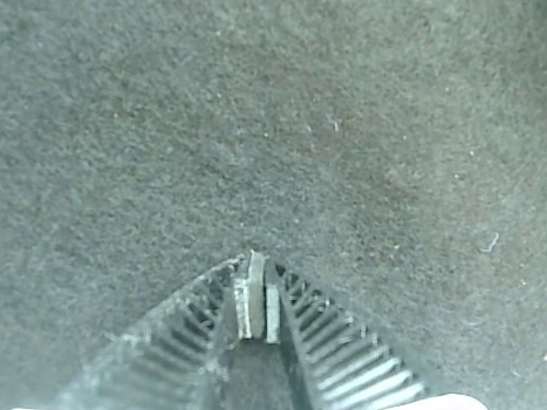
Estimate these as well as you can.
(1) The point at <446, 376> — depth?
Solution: It's 13.9 centimeters away.
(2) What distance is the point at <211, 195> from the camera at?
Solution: 12.5 centimeters.
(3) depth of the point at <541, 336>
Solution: That's 13.7 centimeters.
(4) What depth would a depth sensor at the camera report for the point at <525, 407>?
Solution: Somewhere near 14.2 centimeters.
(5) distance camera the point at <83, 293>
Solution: It's 12.8 centimeters away.
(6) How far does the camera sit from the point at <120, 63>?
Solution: 11.6 centimeters or so.
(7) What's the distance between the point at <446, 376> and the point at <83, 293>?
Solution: Estimated: 9.3 centimeters.
